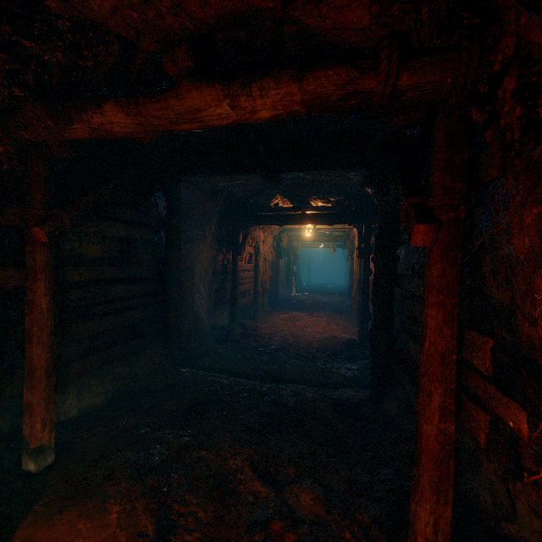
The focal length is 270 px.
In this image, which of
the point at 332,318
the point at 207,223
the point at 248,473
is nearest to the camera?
the point at 248,473

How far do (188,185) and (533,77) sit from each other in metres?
6.61

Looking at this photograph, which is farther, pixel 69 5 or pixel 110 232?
pixel 110 232

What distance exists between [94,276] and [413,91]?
4.39 meters

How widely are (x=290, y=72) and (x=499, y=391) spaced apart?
251 centimetres

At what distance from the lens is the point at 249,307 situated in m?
12.1

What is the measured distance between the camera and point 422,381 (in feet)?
7.07

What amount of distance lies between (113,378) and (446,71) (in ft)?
19.3

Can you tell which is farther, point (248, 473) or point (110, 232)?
point (110, 232)

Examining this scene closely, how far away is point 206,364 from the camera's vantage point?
6.54 metres

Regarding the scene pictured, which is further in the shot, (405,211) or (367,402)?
(367,402)

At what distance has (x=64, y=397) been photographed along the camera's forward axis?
416 centimetres

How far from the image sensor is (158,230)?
228 inches

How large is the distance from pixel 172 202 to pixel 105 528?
191 inches

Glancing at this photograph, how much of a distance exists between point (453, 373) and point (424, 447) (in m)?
0.64

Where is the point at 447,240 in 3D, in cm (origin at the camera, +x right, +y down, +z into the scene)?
(129, -22, 198)

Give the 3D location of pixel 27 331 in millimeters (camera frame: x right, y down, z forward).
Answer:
(-2834, 705, 3154)

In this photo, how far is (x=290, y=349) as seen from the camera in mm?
7691

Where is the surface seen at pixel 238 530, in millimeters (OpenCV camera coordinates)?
(-300, 2387, 2492)

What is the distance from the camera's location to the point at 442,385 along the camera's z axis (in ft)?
6.64

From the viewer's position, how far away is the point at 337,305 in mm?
15680

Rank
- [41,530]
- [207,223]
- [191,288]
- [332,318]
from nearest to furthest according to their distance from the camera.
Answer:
1. [41,530]
2. [191,288]
3. [207,223]
4. [332,318]

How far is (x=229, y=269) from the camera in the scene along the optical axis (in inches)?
353
